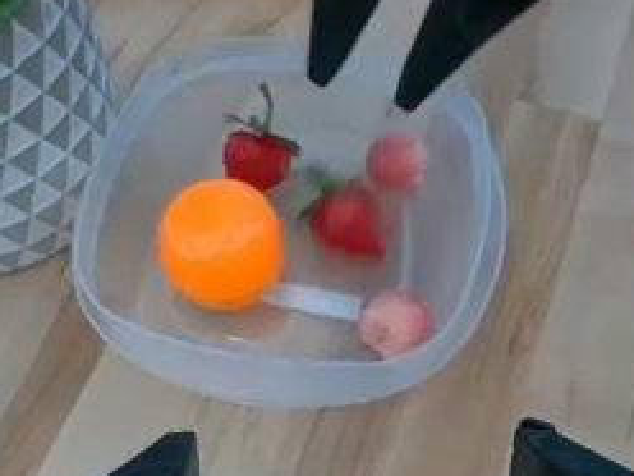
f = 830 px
Does the spot at [463, 208] lie beyond 200 mm of the camera? Answer: yes
delta depth the spot at [65, 180] vs the spot at [187, 454]? Answer: 259 mm
dist the spot at [65, 180] to the spot at [463, 208]? Answer: 173 mm
which is deeper the spot at [305, 180] or the spot at [604, 385] Answer: the spot at [305, 180]
Estimate depth: the spot at [239, 195]. Answer: 342 mm
Give me the range from the camera to the spot at [297, 433]. Answer: 338 mm
What's the length of the vector from the spot at [239, 195] to the spot at [297, 433]? Answer: 101 mm
